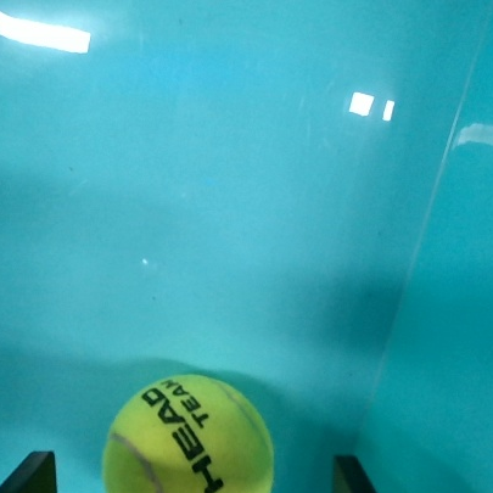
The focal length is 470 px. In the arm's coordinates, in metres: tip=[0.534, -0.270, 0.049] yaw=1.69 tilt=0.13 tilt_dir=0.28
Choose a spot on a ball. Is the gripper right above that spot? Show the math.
Ball: pixel (188, 463)
Where the gripper would land: (198, 465)
Error right in the picture ≈ -0.003 m
Error up in the picture ≈ 0.006 m
Picture right, in the arm's axes = (cos(yaw), sin(yaw)) = (cos(1.69), sin(1.69)) = (-0.119, 0.993)
Picture up, in the arm's axes = (-sin(yaw), cos(yaw)) = (-0.993, -0.119)
Move = error right × picture right + error up × picture up = -0.003 × (-0.119, 0.993) + 0.006 × (-0.993, -0.119) = (-0.006, -0.004) m
Target = tip + move = (0.534, -0.270) + (-0.006, -0.004) = (0.528, -0.274) m
Distance to move = √((-0.006)² + (-0.004)²) = 0.007 m
Lined up (within 0.02 m)? 0.007 < 0.02, so yes
